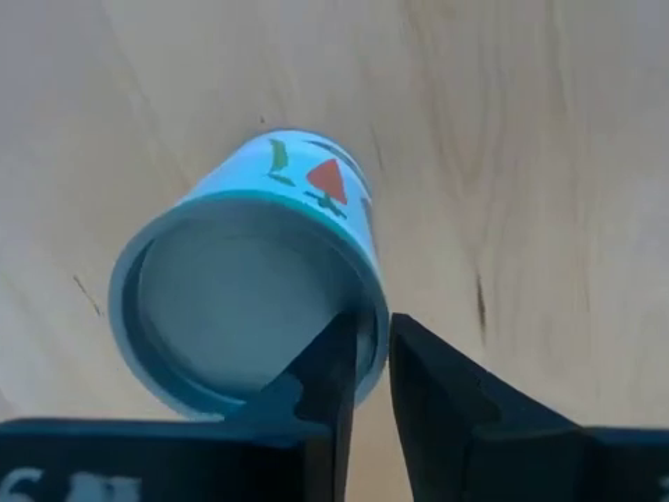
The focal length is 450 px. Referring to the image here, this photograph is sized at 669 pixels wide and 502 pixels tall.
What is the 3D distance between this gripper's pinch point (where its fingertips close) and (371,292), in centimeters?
1.3

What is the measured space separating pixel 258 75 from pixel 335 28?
3.1cm

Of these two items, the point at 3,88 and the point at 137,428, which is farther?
the point at 3,88

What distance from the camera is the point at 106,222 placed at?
183 millimetres

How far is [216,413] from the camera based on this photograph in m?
0.117

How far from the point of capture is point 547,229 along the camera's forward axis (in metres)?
0.177

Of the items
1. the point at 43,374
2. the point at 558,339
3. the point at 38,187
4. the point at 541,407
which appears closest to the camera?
the point at 541,407

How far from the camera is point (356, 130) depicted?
6.47 inches

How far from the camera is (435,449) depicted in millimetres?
72

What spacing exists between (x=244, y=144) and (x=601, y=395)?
7.70 inches

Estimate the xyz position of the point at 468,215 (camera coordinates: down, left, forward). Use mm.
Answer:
(-14, -52, 176)

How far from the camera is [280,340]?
0.117 meters

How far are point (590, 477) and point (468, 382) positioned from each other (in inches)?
1.34

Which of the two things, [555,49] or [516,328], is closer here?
[555,49]

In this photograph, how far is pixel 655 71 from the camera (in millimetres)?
152

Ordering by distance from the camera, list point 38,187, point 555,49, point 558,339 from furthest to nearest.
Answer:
point 558,339 → point 38,187 → point 555,49

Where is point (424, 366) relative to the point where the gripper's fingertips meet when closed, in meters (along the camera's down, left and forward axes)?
(-0.001, -0.007, -0.032)

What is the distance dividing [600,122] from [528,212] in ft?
0.128

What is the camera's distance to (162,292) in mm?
113

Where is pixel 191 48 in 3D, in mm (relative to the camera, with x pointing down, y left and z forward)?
(-70, 49, 155)

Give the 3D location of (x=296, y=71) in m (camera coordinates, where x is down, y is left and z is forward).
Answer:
(-0.062, 0.013, 0.157)

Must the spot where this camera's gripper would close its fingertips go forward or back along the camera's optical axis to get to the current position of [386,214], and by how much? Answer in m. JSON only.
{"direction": "forward", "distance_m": 0.067}

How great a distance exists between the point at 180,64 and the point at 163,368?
4.11 inches

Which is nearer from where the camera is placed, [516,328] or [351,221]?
[351,221]

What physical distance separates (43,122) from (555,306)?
216 mm

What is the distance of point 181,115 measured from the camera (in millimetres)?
164

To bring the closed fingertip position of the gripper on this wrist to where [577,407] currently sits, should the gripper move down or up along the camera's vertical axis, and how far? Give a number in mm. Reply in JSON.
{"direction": "down", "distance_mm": 54}
